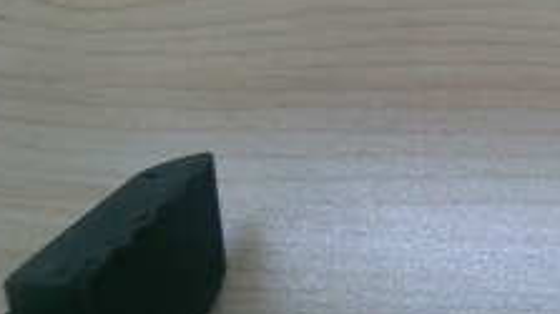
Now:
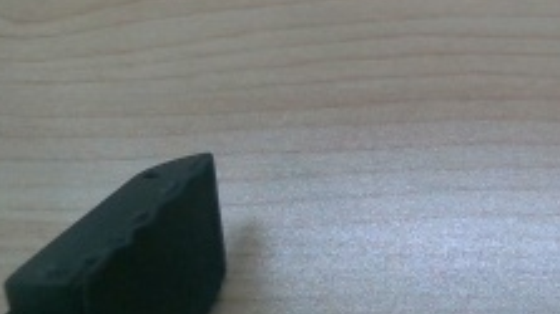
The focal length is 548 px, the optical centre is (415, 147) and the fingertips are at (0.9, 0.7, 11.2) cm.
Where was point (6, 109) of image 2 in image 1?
[69, 77]
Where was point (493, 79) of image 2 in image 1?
[544, 70]
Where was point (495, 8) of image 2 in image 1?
[548, 2]
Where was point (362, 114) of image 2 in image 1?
[415, 98]
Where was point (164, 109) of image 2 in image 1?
[221, 83]
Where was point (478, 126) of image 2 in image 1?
[529, 116]
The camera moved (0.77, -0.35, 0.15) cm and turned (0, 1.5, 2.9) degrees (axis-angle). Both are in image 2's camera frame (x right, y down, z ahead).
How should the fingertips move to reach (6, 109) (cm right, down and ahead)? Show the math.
Match in image 1: (69, 77)
Lens distortion: small
Without the rotation = (69, 77) rotated by (0, -1.5, -2.9) degrees = (45, 94)
Parallax in x = 45 - 6 = 39 px
Pixels from centre = 45 - 415 = -370 px
Depth = (focal length × move right - pixels from centre × move ahead) / parallax = (548 × 0.77 - (-370) × 0.15) / 39 = (421.96 - (-55.5)) / 39 = 477.46 / 39 = 12.2 cm
Right of the camera = (x - centre x) × depth / focal length = (6 - 415) × 12.2 / 548 = -9.1 cm
Down from the camera = (y - centre y) × depth / focal length = (109 - 147) × 12.2 / 548 = -0.8 cm
From the fingertips = (right, down, depth) - fingertips = (-9.1, -0.8, 12.2) - (0.9, 0.7, 11.2) = (-10.0, -1.5, 1.0) cm
Would closing now pinch that exact spot? no
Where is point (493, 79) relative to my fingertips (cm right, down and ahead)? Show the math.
Match in image 1: (544, 70)
Lens distortion: small
Without the rotation = (544, 70) rotated by (0, -1.5, -2.9) degrees = (525, 64)
Parallax in x = 525 - 493 = 32 px
Pixels from centre = 525 - 415 = 110 px
Depth = (focal length × move right - pixels from centre × move ahead) / parallax = (548 × 0.77 - 110 × 0.15) / 32 = (421.96 - 16.5) / 32 = 405.46 / 32 = 12.7 cm
Right of the camera = (x - centre x) × depth / focal length = (493 - 415) × 12.7 / 548 = 1.8 cm
Down from the camera = (y - centre y) × depth / focal length = (79 - 147) × 12.7 / 548 = -1.6 cm
From the fingertips = (right, down, depth) - fingertips = (1.8, -1.6, 12.7) - (0.9, 0.7, 11.2) = (0.9, -2.3, 1.5) cm
Would closing now pinch that exact spot? no
